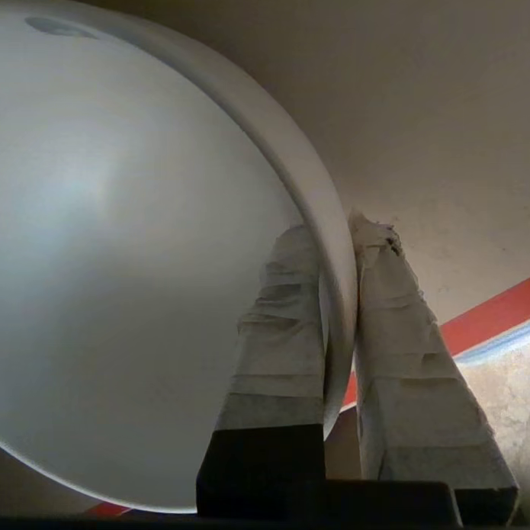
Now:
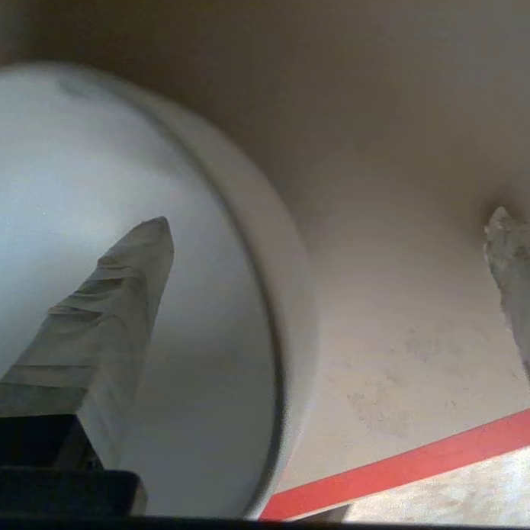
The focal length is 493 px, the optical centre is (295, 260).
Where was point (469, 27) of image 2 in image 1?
out of view
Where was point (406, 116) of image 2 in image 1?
out of view
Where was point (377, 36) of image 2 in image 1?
out of view
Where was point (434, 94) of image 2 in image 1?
out of view
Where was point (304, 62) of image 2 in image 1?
out of view
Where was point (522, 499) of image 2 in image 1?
out of view
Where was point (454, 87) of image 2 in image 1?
out of view
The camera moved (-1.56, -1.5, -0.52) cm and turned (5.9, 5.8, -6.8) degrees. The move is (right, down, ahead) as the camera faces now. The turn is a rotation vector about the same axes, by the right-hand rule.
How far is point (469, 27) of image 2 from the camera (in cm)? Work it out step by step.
Same point in image 1: out of view, so can't triangulate
Estimated depth: about 11.1 cm
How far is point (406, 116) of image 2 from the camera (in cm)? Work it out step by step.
Same point in image 1: out of view, so can't triangulate
Estimated depth: about 12.1 cm
